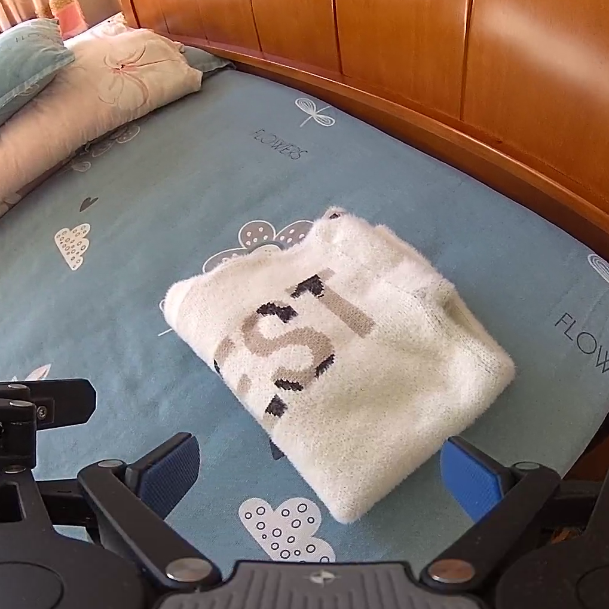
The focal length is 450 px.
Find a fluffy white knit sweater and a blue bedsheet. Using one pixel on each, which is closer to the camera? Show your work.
Fluffy white knit sweater: at (345, 344), depth ≈ 39.6 cm
Blue bedsheet: at (63, 287), depth ≈ 61.4 cm
Depths: 39.6 < 61.4
Answer: fluffy white knit sweater
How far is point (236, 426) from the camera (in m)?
0.455
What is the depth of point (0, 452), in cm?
9.8
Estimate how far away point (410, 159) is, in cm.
62.8
